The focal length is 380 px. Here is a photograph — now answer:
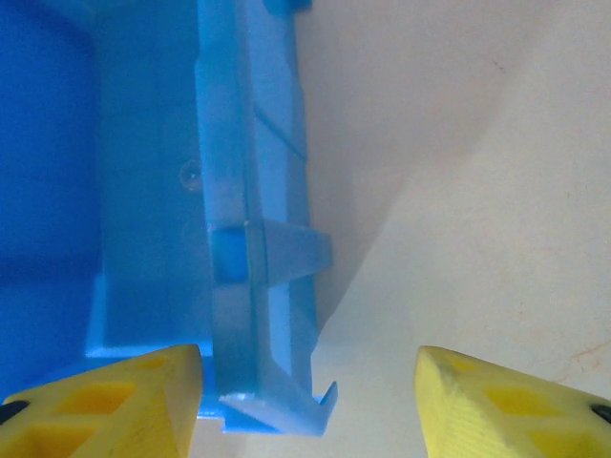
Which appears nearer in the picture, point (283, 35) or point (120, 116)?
point (283, 35)

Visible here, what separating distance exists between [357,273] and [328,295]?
0.018 meters

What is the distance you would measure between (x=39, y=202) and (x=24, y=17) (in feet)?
0.291

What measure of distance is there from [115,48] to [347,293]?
0.610 ft

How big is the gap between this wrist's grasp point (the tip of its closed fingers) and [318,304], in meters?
0.098

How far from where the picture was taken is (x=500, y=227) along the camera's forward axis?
17.3 cm

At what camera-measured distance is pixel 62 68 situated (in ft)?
0.615

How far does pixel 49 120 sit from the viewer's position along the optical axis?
0.177m

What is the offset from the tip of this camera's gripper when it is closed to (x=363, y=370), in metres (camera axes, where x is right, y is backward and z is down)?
(0.028, -0.091, 0.036)

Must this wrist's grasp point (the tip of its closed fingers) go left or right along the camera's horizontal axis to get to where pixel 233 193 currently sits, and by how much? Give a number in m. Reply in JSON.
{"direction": "left", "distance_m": 0.017}

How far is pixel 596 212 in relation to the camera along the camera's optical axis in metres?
0.163

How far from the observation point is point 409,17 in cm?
18.7

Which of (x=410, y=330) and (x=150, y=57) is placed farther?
(x=150, y=57)

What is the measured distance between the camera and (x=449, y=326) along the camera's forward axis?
0.176m

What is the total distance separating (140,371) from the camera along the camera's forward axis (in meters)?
0.076

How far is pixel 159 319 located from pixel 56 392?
129 millimetres

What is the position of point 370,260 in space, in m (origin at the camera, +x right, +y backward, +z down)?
(0.033, -0.186, 0.015)

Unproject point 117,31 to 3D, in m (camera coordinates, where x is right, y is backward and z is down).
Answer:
(-0.105, -0.209, -0.111)

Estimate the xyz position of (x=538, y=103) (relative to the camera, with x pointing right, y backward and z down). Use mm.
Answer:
(108, -171, -58)

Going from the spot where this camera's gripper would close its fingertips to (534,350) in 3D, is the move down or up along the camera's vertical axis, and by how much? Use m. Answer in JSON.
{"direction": "down", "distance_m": 0.021}

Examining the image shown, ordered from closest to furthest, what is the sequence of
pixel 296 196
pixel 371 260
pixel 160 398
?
pixel 160 398
pixel 296 196
pixel 371 260

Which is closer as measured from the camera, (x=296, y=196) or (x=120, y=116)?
(x=296, y=196)

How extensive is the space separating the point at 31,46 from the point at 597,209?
27.0 centimetres

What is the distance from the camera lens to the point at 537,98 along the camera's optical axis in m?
0.171

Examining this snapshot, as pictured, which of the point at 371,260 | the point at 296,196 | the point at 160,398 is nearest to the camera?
the point at 160,398

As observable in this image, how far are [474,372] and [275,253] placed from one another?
54mm

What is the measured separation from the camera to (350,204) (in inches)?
7.48
